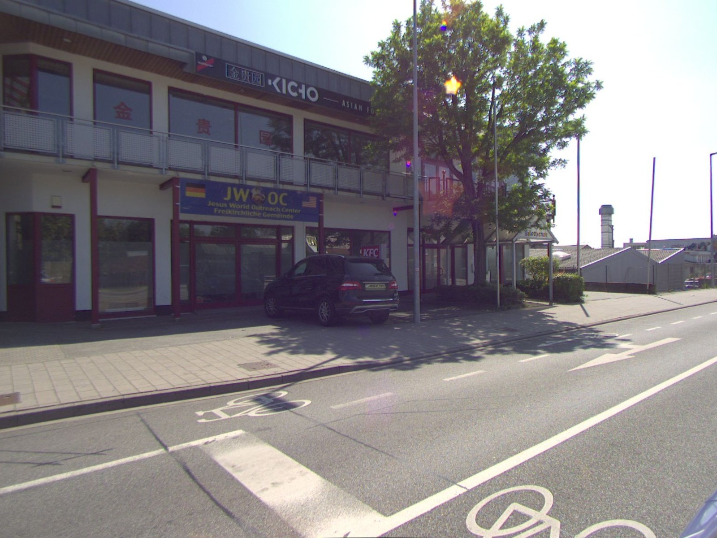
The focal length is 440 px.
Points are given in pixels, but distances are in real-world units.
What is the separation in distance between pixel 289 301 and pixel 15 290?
711 centimetres

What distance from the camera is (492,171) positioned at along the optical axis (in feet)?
54.7

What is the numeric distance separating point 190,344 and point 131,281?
19.6 feet

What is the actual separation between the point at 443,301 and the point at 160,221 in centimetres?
1054

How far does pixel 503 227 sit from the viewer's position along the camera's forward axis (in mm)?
15511

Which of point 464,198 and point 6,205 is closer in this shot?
point 6,205

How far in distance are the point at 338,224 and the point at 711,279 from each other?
28.1 m

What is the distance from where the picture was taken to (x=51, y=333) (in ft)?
33.6

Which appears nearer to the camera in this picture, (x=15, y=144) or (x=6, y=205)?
(x=15, y=144)

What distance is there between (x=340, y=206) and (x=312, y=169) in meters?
2.99

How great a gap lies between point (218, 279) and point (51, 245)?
4598mm

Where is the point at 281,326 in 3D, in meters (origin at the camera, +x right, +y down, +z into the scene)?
(-1.92, 1.37, 11.26)

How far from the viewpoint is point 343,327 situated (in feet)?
34.7

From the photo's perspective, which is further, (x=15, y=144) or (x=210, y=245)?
(x=210, y=245)

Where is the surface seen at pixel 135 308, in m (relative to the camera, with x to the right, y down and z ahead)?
(-6.63, 1.14, 13.56)

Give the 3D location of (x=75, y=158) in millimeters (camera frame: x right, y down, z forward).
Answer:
(-6838, -2575, 11040)

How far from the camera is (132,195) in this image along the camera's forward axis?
13345 mm

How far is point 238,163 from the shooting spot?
13468 millimetres

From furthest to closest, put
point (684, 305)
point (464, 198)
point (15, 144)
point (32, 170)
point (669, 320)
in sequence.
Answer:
point (684, 305), point (464, 198), point (669, 320), point (32, 170), point (15, 144)

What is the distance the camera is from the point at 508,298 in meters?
15.6

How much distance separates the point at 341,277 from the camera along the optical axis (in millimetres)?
10671

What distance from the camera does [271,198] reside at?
14214 mm

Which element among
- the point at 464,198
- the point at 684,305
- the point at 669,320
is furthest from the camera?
the point at 684,305
